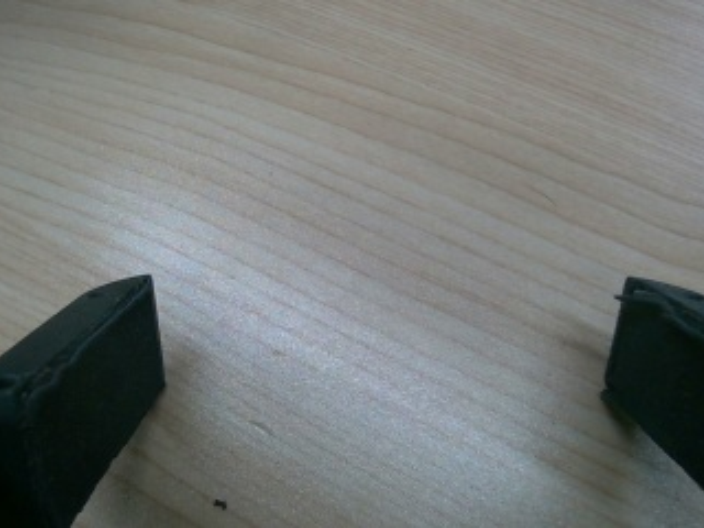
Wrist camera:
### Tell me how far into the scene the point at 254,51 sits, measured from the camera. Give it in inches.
5.5 in.

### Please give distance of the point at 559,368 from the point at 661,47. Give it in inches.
4.3 in.

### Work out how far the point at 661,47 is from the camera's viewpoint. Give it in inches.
5.6 in.

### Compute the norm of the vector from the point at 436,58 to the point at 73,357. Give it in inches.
4.8 in.

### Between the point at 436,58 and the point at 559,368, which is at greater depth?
The point at 436,58.

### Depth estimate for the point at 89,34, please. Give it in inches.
5.6 in.

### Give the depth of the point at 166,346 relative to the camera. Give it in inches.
3.9 in.

